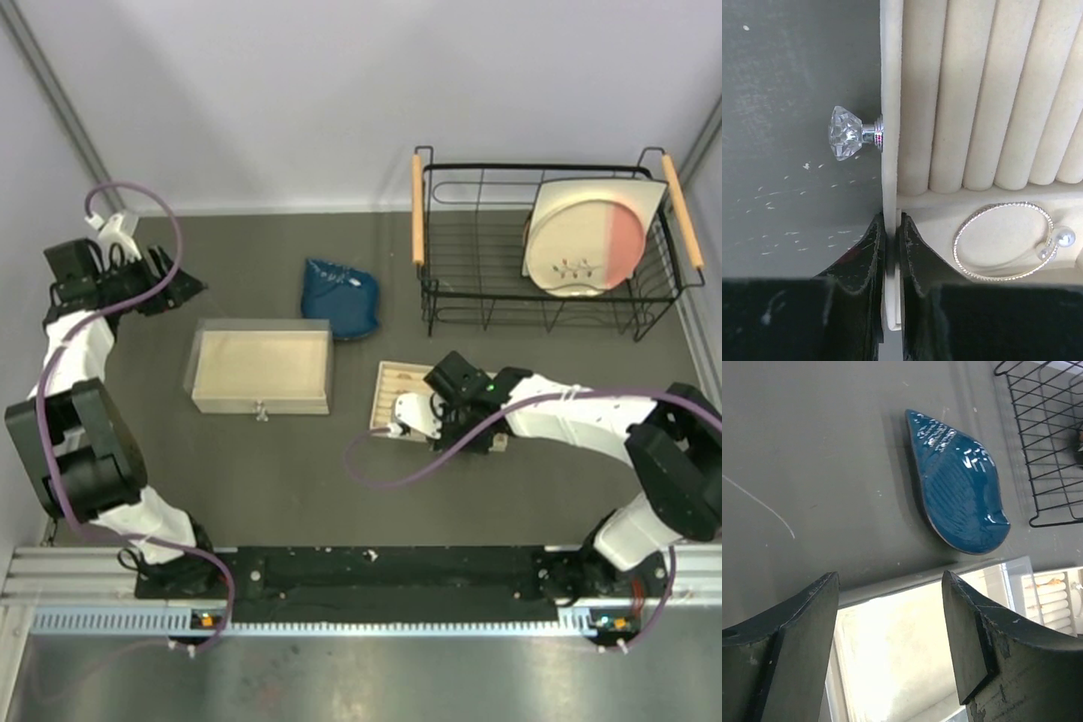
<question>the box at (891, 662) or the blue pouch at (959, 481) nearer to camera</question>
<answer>The box</answer>
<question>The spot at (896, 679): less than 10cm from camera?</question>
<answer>No</answer>
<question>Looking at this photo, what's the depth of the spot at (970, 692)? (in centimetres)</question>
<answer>Approx. 9.9cm</answer>
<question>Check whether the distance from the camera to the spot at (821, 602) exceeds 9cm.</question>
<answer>Yes</answer>
